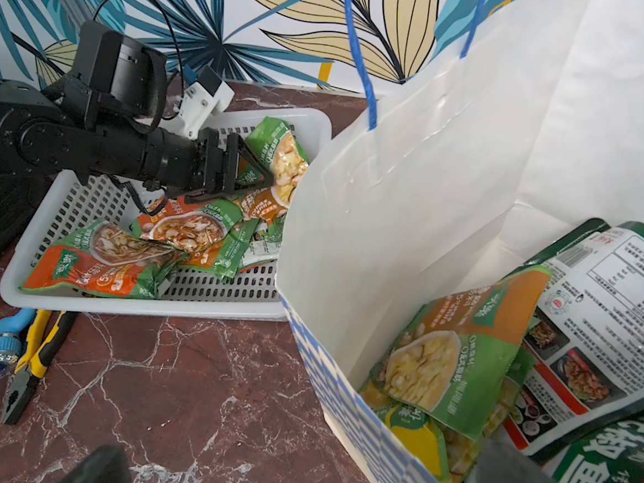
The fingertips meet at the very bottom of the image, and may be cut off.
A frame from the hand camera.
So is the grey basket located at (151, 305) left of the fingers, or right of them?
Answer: left
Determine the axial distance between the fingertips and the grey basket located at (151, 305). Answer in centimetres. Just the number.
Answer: 23.3
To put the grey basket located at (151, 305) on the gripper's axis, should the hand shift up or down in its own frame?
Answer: down
